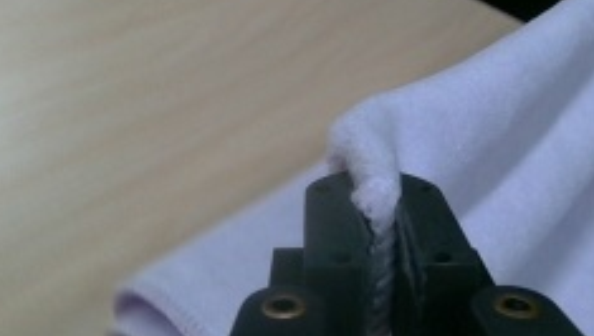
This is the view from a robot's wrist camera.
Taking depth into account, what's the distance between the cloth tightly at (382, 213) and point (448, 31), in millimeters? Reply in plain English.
Looks like 408 mm.
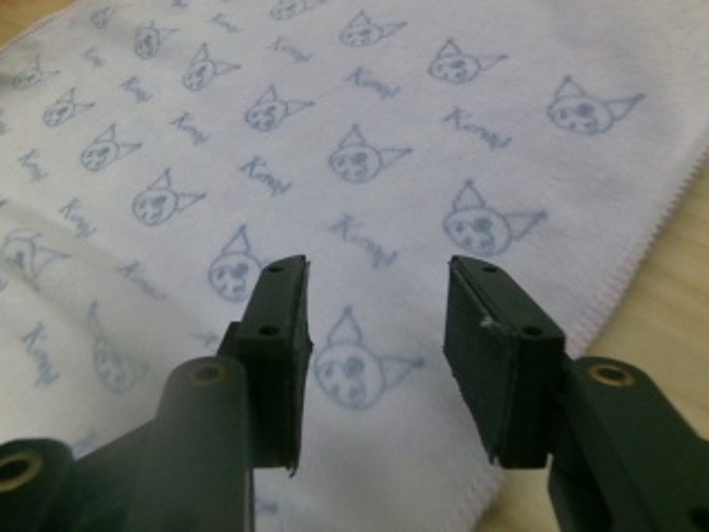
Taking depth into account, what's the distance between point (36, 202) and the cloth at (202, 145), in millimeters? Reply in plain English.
Looks like 82 mm.
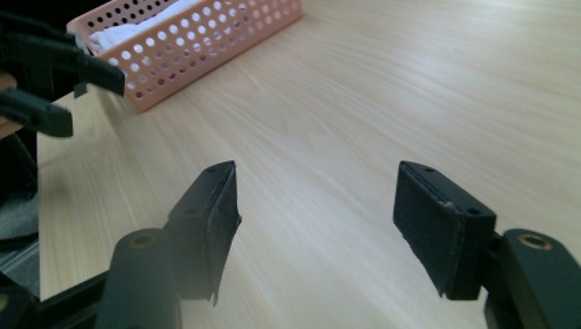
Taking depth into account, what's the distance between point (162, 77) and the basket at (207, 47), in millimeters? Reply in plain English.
Looks like 68 mm.
